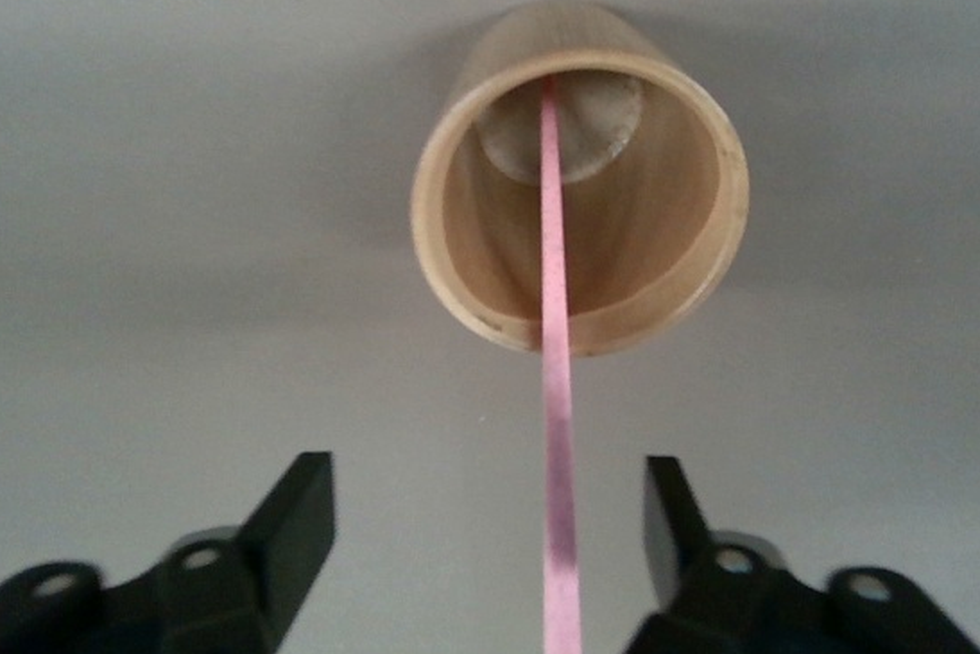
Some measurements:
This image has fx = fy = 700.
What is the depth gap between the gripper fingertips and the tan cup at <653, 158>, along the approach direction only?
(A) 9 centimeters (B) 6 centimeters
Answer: (A)
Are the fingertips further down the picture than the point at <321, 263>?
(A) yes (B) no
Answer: (A)
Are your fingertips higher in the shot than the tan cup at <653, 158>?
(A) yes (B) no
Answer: (B)
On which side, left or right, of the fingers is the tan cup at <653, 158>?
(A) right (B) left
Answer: (A)
